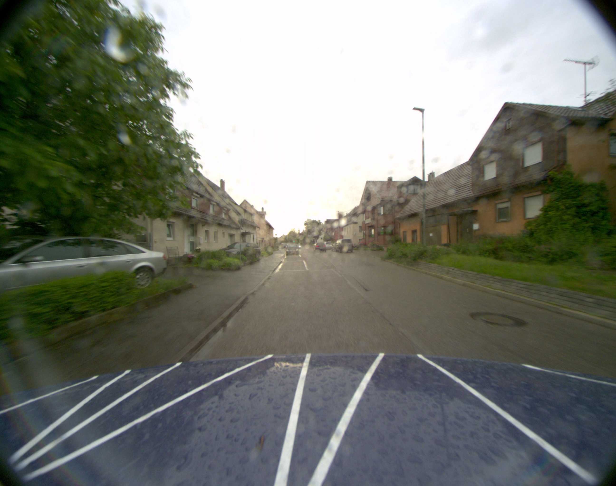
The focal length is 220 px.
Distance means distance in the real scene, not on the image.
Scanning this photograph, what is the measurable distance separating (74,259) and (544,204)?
17.7m

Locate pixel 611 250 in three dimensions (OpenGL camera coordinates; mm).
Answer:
(10626, -177, -7593)

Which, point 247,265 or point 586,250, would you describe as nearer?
point 586,250

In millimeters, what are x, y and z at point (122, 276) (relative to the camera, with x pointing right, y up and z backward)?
(-4447, -751, -5156)

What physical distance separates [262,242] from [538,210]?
36533 mm

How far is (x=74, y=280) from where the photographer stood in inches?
172

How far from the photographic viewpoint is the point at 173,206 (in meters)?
5.89

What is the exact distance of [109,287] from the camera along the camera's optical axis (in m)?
4.05

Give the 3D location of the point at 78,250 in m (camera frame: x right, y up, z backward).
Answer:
(-4.96, -0.11, -4.66)

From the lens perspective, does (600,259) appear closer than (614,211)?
Yes

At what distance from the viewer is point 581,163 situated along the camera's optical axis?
385 inches

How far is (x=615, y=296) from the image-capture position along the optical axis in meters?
4.03

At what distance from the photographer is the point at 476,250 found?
1242cm

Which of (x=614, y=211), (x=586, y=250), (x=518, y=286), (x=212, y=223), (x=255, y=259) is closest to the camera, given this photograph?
(x=518, y=286)

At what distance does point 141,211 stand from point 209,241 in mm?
10515

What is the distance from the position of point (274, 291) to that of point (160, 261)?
363 centimetres

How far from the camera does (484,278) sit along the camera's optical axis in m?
6.70

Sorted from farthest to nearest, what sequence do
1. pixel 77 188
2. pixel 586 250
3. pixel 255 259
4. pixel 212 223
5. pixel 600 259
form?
pixel 255 259, pixel 212 223, pixel 586 250, pixel 600 259, pixel 77 188

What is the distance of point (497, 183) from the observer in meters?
12.8

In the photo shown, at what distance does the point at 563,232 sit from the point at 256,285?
1353 centimetres

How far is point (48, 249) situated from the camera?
13.7 ft

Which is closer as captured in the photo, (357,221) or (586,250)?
(586,250)

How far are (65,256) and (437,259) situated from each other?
13150mm
